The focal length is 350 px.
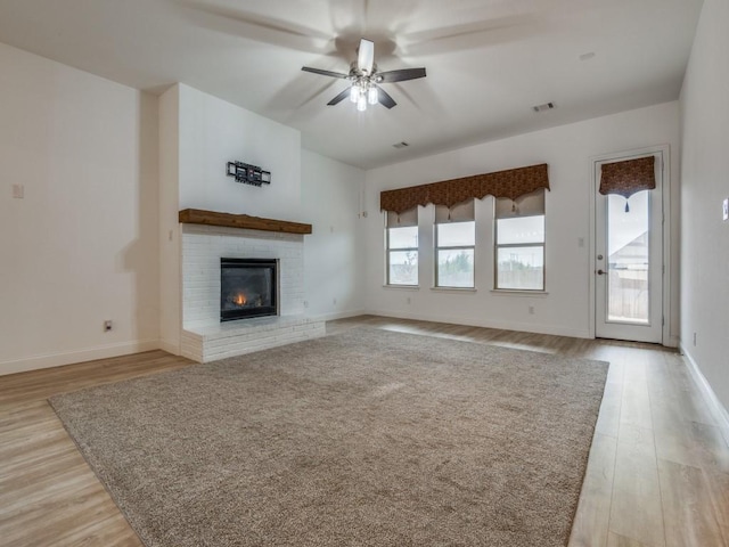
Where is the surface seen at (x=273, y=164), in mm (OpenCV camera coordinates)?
(-1304, -1567, 5000)

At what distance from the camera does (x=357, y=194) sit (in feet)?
23.4

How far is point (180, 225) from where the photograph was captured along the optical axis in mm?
3961

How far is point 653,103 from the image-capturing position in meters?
4.31

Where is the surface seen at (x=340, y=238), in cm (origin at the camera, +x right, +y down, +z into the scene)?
(-47, -67, 672)

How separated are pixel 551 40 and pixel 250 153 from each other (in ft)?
11.9

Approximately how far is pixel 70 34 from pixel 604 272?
644 centimetres

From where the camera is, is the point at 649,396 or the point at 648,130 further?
the point at 648,130

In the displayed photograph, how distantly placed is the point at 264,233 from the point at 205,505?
3.77 meters

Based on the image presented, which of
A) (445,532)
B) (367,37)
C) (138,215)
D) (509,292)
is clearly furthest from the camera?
(509,292)

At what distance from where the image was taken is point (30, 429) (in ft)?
7.04

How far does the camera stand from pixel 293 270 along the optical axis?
16.9ft

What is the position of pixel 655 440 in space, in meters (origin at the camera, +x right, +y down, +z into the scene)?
(1.68, 0.96, 2.00)

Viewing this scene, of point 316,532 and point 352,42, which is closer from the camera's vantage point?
point 316,532

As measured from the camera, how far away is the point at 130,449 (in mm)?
1871

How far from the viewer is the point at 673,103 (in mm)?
4262

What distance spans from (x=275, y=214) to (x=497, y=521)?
4487 mm

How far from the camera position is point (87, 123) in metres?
3.70

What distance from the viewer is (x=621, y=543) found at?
1.24 meters

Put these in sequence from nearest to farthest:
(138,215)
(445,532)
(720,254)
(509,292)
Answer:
(445,532) → (720,254) → (138,215) → (509,292)

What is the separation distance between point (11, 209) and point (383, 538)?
4.23 m

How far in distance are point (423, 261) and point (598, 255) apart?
2.74 meters

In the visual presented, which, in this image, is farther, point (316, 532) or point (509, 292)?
point (509, 292)
